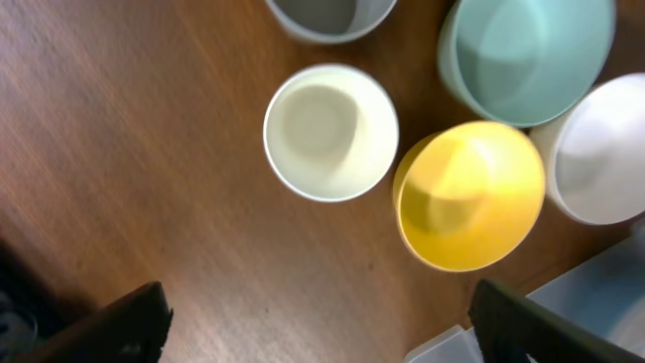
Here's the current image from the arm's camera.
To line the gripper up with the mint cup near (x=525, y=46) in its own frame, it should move 168mm to the right and 55mm up.
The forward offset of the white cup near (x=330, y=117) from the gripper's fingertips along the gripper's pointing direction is 175mm.
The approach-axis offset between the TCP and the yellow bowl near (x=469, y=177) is 191mm.
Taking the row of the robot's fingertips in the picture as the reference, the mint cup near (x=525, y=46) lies above it.
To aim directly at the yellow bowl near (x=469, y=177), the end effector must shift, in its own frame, down.
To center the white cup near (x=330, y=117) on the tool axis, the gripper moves 5mm to the right and 7mm up.
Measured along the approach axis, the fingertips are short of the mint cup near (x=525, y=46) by 222mm.
